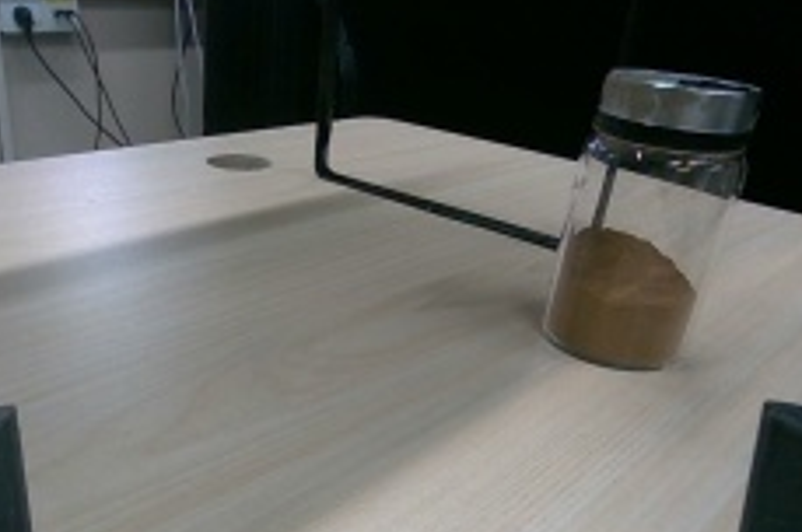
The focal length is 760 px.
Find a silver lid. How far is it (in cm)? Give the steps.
Location: (660, 99)
Edge pixels: (602, 90), (758, 112)
Size in pixels = √((758 − 602)² + (112 − 90)²) = 158 px
Actual size ≈ 5.3 cm
Distance from the camera = focal length × actual size / size in pixels = 760 × 5.3 / 158 = 25.5 cm
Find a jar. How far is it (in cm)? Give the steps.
Location: (660, 180)
Edge pixels: (611, 366), (687, 75)
Size in pixels = √((687 − 611)² + (366 − 75)²) = 301 px
Actual size ≈ 10.9 cm
Distance from the camera = focal length × actual size / size in pixels = 760 × 10.9 / 301 = 27.5 cm
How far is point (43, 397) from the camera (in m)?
0.26
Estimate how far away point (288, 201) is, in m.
0.49
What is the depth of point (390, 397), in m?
0.27
